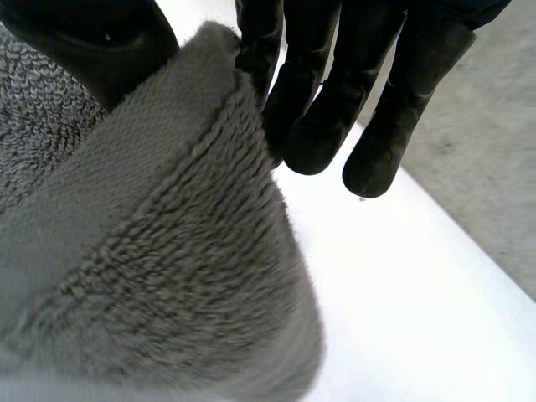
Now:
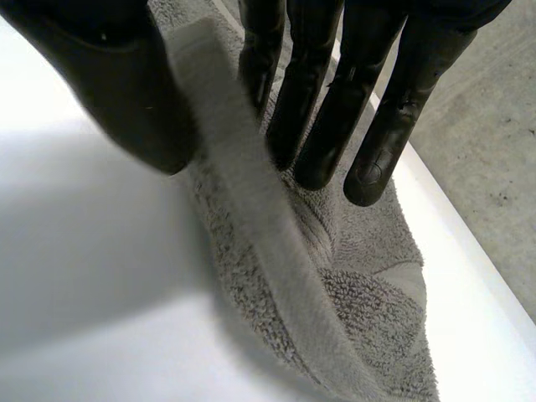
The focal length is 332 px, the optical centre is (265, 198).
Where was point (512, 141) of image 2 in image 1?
[441, 83]
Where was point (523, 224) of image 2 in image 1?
[471, 168]
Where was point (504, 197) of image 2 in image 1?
[447, 144]
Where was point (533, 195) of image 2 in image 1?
[474, 136]
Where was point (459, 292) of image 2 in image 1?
[402, 266]
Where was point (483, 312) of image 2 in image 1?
[434, 279]
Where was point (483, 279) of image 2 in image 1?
[436, 239]
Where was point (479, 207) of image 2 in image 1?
[424, 160]
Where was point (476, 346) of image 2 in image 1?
[423, 322]
